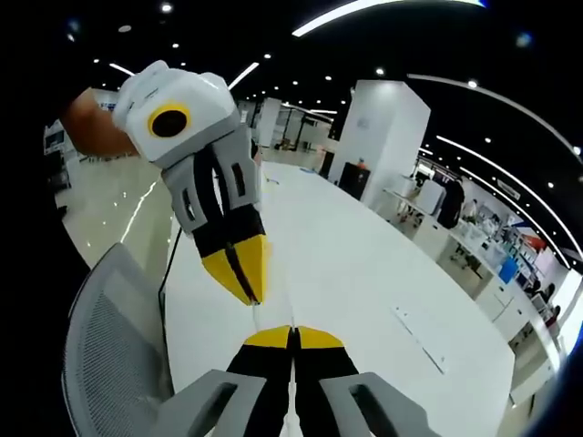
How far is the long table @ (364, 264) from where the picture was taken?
Approx. 67.7 centimeters

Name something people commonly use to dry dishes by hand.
A tea towel

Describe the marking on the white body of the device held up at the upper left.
It has a black round spot with a yellow ring around it.

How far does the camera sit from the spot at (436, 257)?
Approx. 204.4 centimeters

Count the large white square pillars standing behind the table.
There is one large white pillar behind the table.

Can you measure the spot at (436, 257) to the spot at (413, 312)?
Approx. 217.5 centimeters

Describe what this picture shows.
A fisheye view of a bright office-like room shows a long white table, a gripper with yellow tips at the bottom, and a second white, black and yellow gripper held above the table.

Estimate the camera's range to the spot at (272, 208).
Approx. 86.7 centimeters

